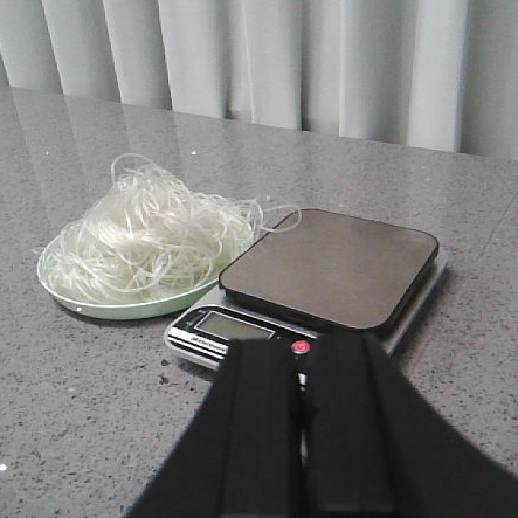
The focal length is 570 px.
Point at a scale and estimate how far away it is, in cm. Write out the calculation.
Position in the image: (327, 273)
Opposite edges: (207, 293), (442, 273)
Size in the image = √((442 - 207)² + (293 - 273)²) = 236 px
True size ≈ 18.4 cm
Distance from the camera = focal length × true size / size in the image = 570 × 18.4 / 236 = 44.4 cm
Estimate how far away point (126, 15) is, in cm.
93.4
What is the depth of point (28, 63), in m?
1.107
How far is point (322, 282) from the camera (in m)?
0.421
